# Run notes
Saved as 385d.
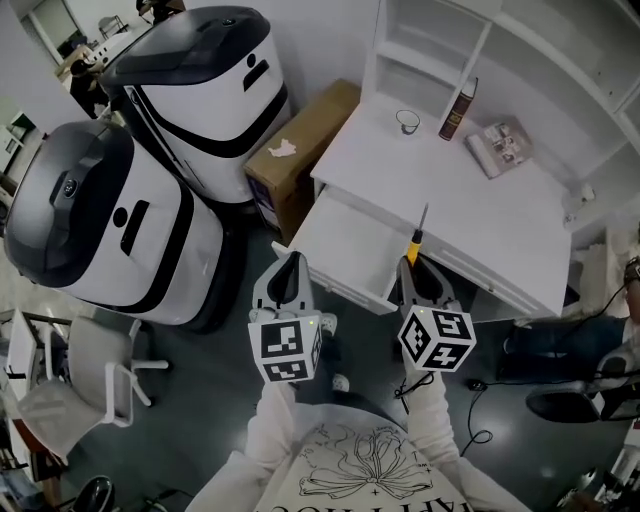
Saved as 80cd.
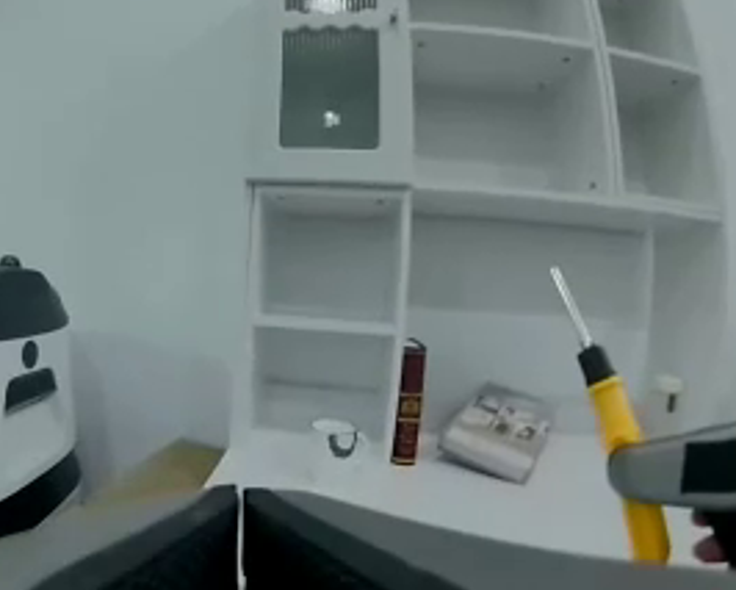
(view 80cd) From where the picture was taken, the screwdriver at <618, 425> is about 20.2 cm away.
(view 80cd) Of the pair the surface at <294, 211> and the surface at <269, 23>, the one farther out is the surface at <294, 211>.
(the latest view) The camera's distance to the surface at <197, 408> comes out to 98.5 cm.
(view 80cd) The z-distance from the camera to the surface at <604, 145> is 79.7 cm.
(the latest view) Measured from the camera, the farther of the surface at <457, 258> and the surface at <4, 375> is the surface at <457, 258>.
